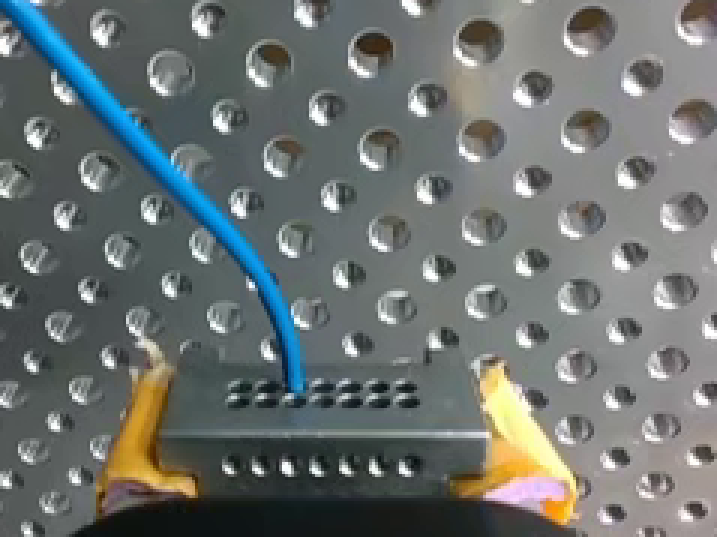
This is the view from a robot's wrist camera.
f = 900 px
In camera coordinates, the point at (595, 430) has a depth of 22.6 centimetres.
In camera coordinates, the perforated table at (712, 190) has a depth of 18.9 centimetres.
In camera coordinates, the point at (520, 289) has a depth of 20.4 centimetres.
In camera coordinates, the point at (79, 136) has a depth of 18.6 centimetres.
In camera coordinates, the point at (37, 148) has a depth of 18.8 centimetres.
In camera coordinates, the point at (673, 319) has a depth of 20.7 centimetres.
